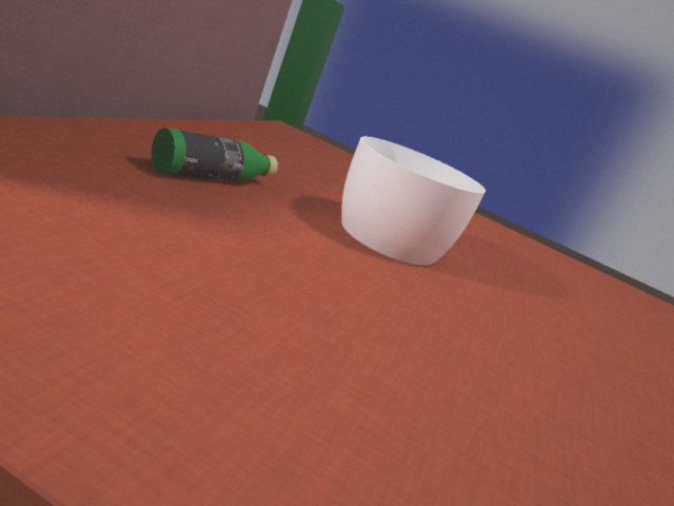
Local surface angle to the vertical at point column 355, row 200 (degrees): 10°
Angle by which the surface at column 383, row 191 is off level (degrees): 87°
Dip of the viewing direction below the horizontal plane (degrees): 20°
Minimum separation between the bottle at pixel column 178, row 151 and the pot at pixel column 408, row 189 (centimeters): 10.0 cm
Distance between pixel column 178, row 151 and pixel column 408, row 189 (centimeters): 27.8 cm
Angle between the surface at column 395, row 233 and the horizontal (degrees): 77°
